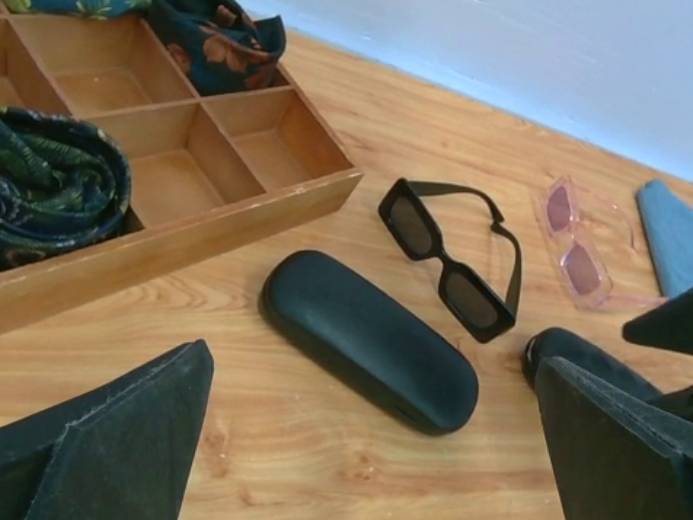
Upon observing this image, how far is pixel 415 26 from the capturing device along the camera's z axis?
61.5 centimetres

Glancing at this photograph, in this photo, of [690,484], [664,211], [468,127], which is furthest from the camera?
[664,211]

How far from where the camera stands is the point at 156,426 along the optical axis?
0.115 meters

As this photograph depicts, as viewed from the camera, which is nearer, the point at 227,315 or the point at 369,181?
the point at 227,315

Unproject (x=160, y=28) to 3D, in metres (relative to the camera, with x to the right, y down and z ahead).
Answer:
(-0.125, -0.156, 0.397)

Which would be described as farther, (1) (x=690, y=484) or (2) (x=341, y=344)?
(2) (x=341, y=344)

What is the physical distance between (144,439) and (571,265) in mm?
511

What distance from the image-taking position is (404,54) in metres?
0.640

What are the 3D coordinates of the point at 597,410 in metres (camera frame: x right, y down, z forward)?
(0.048, 0.028, 0.104)

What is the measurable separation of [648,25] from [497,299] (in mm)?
438

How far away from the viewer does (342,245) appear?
0.443 m

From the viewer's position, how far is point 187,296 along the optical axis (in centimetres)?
35.7

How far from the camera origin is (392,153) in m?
0.538

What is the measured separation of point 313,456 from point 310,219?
18.2 cm

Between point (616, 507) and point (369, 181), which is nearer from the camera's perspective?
point (616, 507)

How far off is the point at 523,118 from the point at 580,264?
0.814 feet

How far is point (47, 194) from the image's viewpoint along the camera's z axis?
28.9 cm

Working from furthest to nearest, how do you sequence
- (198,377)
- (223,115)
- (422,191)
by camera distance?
(422,191), (223,115), (198,377)

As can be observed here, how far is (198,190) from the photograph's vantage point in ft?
1.325

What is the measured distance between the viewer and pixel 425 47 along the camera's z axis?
63.7 cm

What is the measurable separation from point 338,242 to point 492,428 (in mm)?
181

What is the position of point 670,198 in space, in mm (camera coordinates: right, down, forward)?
(428, -81, 733)

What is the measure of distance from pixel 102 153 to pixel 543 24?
1.685ft
